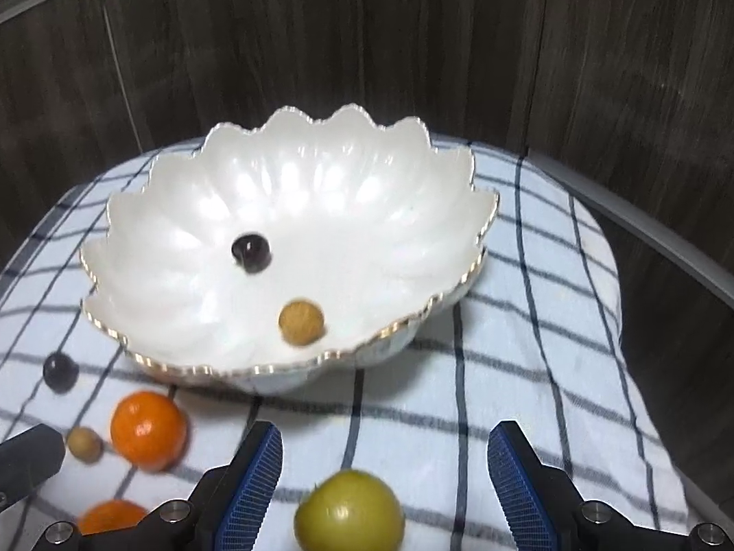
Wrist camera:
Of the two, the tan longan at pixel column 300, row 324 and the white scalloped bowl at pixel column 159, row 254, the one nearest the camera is the tan longan.
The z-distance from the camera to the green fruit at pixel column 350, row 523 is 15.0 cm.
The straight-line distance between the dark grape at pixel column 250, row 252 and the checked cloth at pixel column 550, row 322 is 21.2 cm.
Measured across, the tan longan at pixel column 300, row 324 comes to 2.8 cm.
